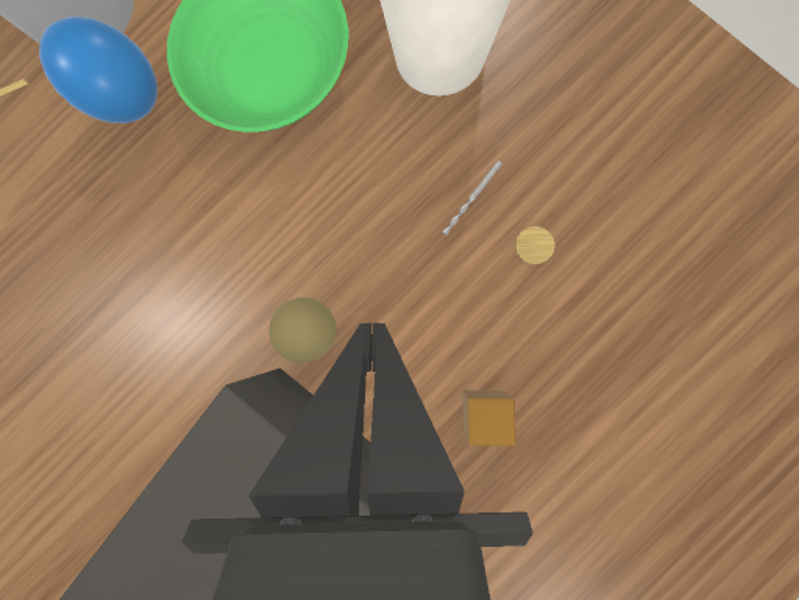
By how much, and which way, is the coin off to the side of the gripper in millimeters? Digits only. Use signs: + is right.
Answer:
102
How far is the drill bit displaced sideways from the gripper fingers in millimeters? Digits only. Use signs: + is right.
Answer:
64
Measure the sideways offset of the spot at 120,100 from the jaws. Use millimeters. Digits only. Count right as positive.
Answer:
-159
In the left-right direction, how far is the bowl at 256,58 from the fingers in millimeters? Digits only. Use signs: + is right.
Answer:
-85
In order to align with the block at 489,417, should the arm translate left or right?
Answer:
right
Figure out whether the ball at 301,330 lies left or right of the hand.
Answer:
left
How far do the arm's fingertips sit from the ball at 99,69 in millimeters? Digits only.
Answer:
224
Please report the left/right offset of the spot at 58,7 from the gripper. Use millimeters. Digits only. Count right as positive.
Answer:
-204
